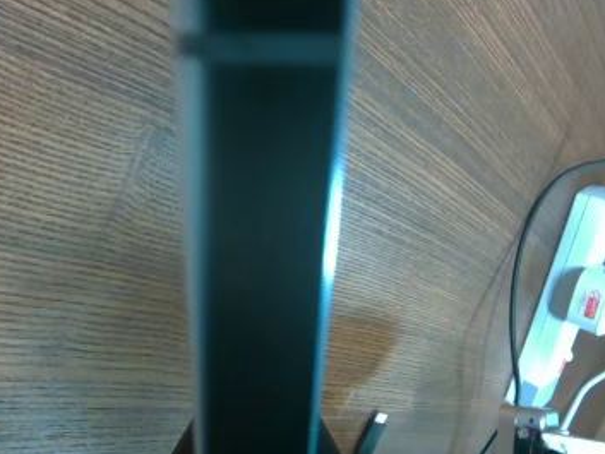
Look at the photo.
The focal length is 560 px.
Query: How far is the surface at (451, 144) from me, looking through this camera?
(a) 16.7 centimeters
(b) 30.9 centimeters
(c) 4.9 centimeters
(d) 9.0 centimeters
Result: (b) 30.9 centimeters
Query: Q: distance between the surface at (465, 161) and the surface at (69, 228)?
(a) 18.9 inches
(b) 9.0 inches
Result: (b) 9.0 inches
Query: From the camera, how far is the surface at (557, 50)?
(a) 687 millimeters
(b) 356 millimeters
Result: (b) 356 millimeters
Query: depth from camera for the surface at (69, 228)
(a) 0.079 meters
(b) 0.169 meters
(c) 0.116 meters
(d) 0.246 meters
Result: (b) 0.169 meters
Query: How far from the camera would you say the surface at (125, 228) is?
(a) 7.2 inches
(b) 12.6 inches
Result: (a) 7.2 inches
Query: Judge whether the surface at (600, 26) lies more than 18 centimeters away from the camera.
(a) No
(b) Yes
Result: (b) Yes
